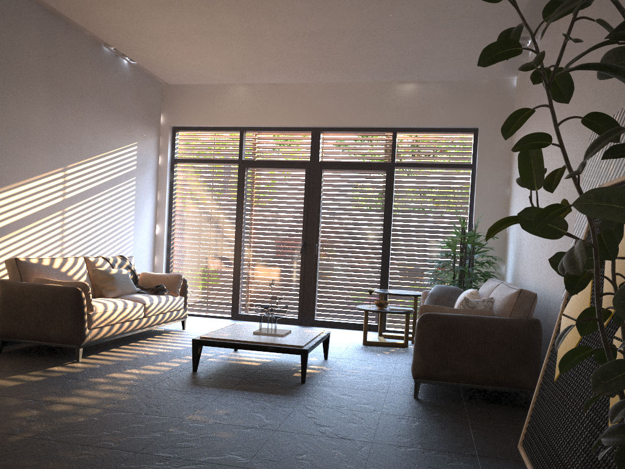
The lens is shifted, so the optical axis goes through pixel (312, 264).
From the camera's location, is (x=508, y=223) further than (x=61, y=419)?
No

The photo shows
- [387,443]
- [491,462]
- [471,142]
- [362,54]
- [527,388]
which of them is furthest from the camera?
[471,142]

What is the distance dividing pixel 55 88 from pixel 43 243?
1.72 meters

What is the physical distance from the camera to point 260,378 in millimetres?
4669

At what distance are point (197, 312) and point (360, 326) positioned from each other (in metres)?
2.56

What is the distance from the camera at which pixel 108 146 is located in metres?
6.99

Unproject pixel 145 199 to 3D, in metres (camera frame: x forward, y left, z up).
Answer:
(7.97, 2.46, 0.95)

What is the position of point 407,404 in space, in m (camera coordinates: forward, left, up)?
(4.09, -0.72, -1.06)

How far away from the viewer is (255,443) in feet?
10.2

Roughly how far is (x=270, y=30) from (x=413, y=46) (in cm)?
158

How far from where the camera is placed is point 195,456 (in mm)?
2889

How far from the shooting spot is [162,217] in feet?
27.3

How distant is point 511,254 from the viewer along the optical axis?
22.3 feet

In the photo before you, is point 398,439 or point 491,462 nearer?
point 491,462

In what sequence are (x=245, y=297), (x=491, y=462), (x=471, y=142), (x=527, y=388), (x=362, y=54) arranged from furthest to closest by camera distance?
1. (x=245, y=297)
2. (x=471, y=142)
3. (x=362, y=54)
4. (x=527, y=388)
5. (x=491, y=462)

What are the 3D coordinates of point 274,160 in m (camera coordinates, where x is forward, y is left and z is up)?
(8.10, 0.57, 1.56)

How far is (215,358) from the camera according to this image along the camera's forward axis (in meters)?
5.39

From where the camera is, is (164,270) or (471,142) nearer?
(471,142)

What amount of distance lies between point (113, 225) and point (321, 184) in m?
2.95

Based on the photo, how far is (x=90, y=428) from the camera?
10.6 ft

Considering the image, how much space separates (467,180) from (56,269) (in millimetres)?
5322

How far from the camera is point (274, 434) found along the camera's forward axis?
3.29 meters

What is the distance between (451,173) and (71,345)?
17.5 feet
